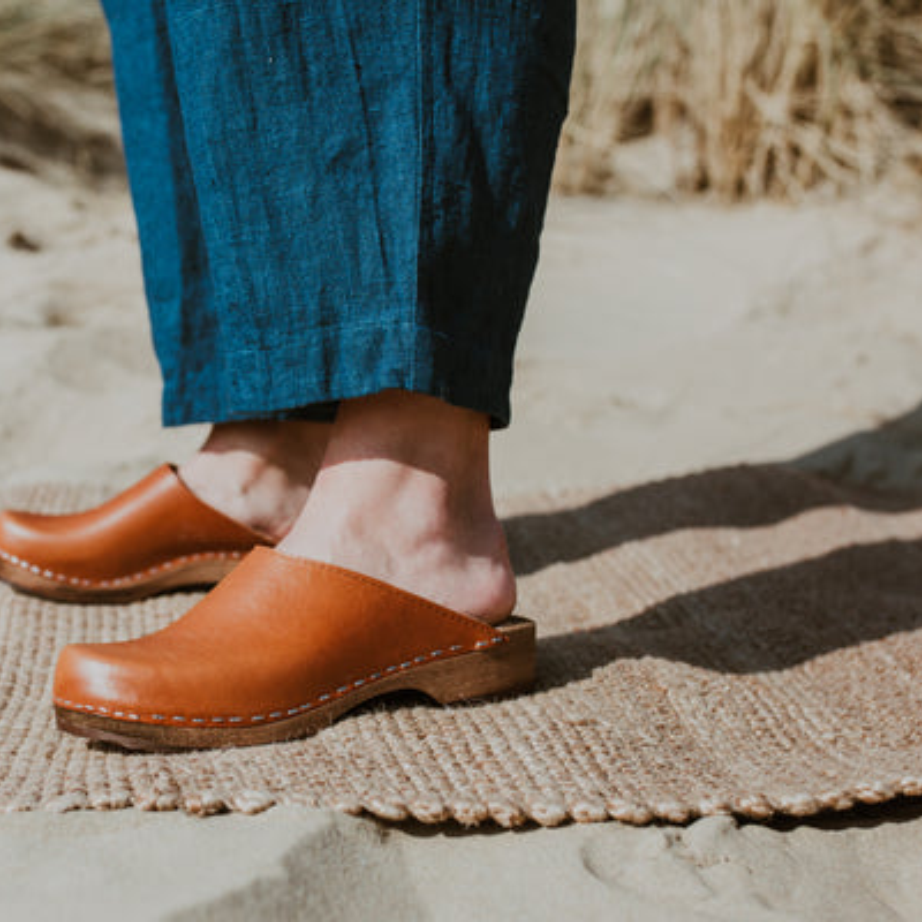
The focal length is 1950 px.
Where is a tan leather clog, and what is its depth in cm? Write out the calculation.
Pixel: (284, 660)
Endpoints: (54, 692), (533, 628)
Apparent size = sqrt((533 - 54)^2 + (692 - 628)^2) = 483 px
Real size ≈ 25.5 cm
Depth = focal length * real size / apparent size = 1950 * 25.5 / 483 = 103.0 cm
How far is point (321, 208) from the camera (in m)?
1.00
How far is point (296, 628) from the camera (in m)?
1.03
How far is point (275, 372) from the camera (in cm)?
101.7
